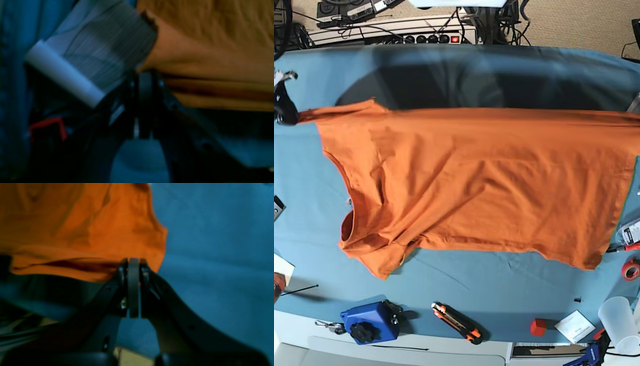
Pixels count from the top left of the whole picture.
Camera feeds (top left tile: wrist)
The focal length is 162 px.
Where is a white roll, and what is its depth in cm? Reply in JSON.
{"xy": [64, 73], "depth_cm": 13.4}
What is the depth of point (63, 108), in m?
0.149
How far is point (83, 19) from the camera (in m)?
0.153
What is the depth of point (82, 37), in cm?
15.5
